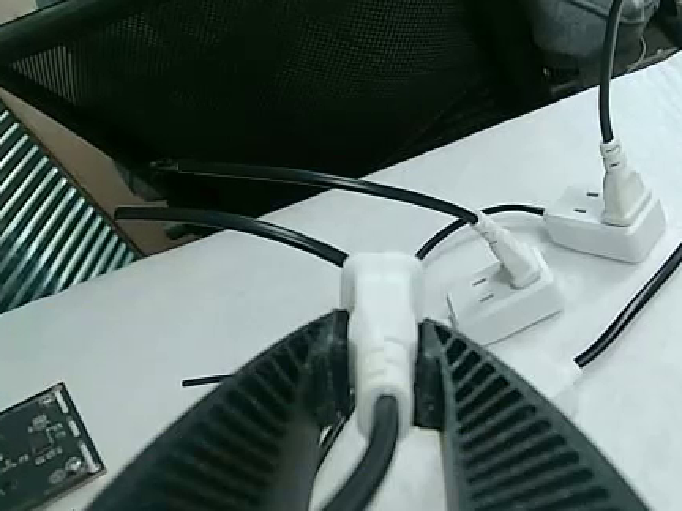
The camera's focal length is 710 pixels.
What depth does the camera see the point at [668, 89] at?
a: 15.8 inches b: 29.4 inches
a
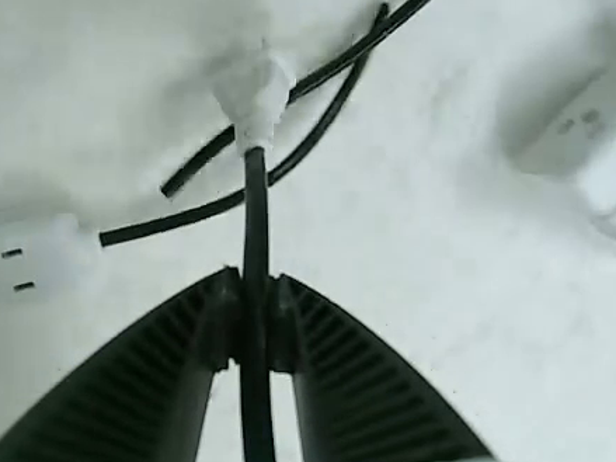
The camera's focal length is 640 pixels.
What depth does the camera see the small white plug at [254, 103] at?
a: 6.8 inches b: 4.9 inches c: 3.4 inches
a
